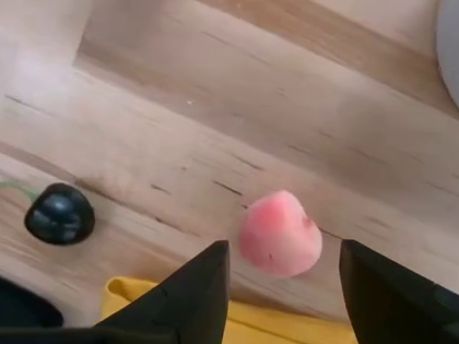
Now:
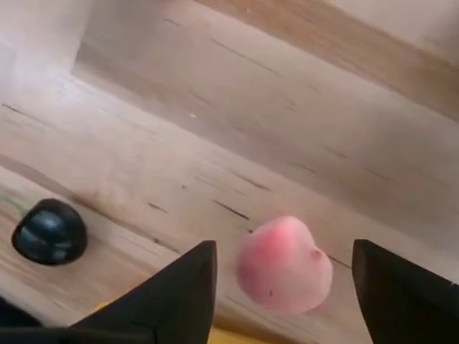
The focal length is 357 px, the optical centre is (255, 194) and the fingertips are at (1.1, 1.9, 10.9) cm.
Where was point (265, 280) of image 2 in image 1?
[264, 248]
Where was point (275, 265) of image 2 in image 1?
[272, 234]
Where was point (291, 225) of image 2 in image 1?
[284, 200]
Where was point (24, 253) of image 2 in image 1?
[36, 234]
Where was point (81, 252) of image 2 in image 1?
[89, 232]
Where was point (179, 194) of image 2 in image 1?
[180, 176]
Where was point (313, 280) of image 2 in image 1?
[306, 244]
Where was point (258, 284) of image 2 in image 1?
[257, 250]
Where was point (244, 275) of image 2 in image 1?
[243, 244]
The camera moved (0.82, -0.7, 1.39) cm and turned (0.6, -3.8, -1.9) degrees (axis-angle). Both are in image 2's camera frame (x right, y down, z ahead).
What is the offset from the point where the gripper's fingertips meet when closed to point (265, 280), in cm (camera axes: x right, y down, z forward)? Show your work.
Match in image 1: (264, 248)
Lens distortion: small
With the camera's turn undone = (264, 248) rotated by (-0.6, 3.8, 1.9) degrees = (286, 253)
Shift in y = 253 − 280 = -27 px
Pixels from centre = 253 − 194 = 59 px
Depth = (focal length × move down − pixels from centre × move ahead) ÷ shift = (357 × (-0.7) − 59 × 1.39) ÷ (-27) = (-249.9 − 82.01) ÷ (-27) = -331.91 ÷ (-27) = 12.3 cm
Right of the camera = (x − centre x) × depth ÷ focal length = (265 − 255) × 12.3 ÷ 357 = 0.3 cm
Down from the camera = (y − centre y) × depth ÷ focal length = (280 − 194) × 12.3 ÷ 357 = 3.0 cm
Offset = (right, down, depth) − fingertips = (0.3, 3.0, 12.3) − (1.1, 1.9, 10.9) = (-0.8, 1.1, 1.4) cm
Would the fingertips close on that exact spot? maybe
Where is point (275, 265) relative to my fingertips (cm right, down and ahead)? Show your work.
Match in image 1: (272, 234)
Lens distortion: small
With the camera's turn undone = (272, 234) rotated by (-0.6, 3.8, 1.9) degrees = (294, 239)
Shift in y = 239 − 265 = -26 px
Pixels from centre = 239 − 194 = 45 px
Depth = (focal length × move down − pixels from centre × move ahead) ÷ shift = (357 × (-0.7) − 45 × 1.39) ÷ (-26) = (-249.9 − 62.55) ÷ (-26) = -312.45 ÷ (-26) = 12.0 cm
Right of the camera = (x − centre x) × depth ÷ focal length = (275 − 255) × 12.0 ÷ 357 = 0.7 cm
Down from the camera = (y − centre y) × depth ÷ focal length = (265 − 194) × 12.0 ÷ 357 = 2.4 cm
Offset = (right, down, depth) − fingertips = (0.7, 2.4, 12.0) − (1.1, 1.9, 10.9) = (-0.4, 0.5, 1.1) cm
Would the fingertips close on that exact spot? maybe
